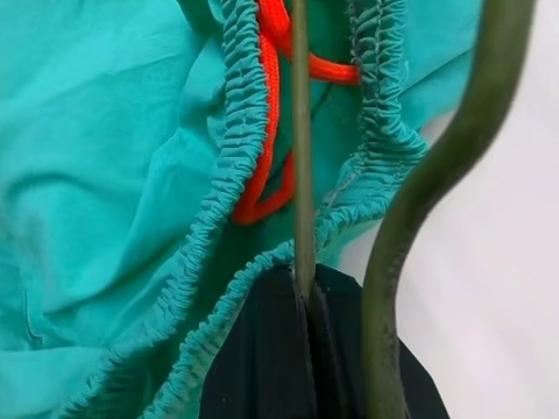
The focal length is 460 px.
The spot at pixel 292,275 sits 0.08 meters from the camera.
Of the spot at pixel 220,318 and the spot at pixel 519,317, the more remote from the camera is the spot at pixel 519,317.
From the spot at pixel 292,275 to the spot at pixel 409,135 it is 0.05 meters.
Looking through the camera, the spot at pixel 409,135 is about 0.12 meters away.
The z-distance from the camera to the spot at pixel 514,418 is 0.18 meters.
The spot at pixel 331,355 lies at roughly 0.07 meters from the camera.
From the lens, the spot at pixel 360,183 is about 0.11 meters away.
